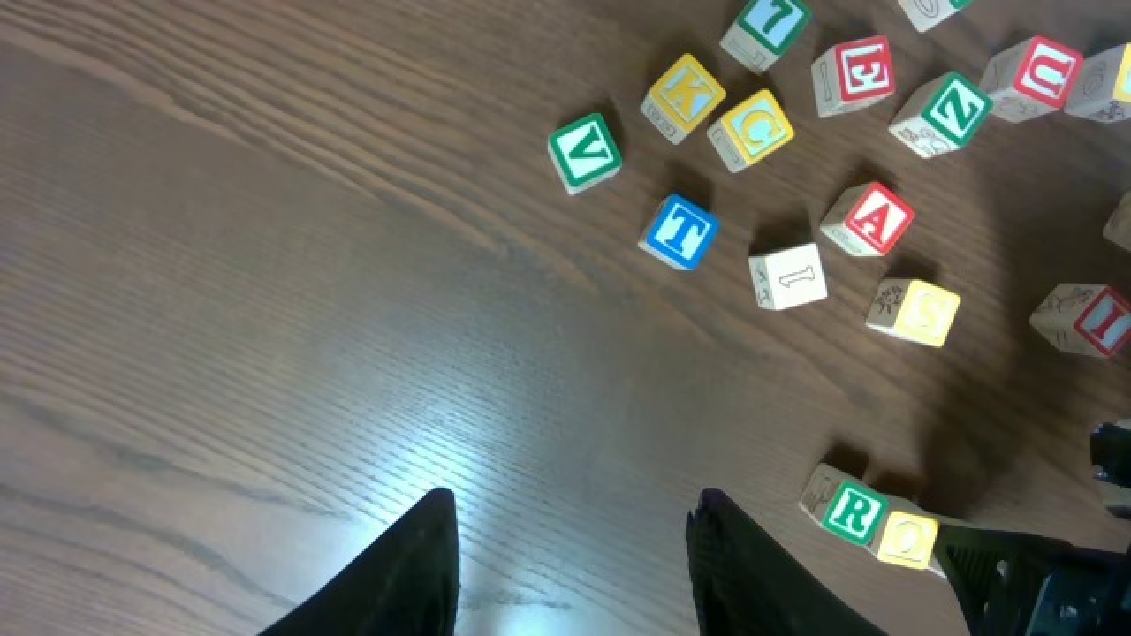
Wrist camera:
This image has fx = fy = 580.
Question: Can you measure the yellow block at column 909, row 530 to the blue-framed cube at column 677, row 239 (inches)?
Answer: 8.3 in

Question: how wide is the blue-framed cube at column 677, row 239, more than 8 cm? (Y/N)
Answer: N

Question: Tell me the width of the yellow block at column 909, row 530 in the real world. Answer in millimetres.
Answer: 29 mm

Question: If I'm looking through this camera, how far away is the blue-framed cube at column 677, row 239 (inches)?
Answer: 11.8 in

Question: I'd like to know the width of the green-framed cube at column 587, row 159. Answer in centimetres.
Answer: 3.3 cm

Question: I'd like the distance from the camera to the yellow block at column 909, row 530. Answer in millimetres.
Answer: 319 mm

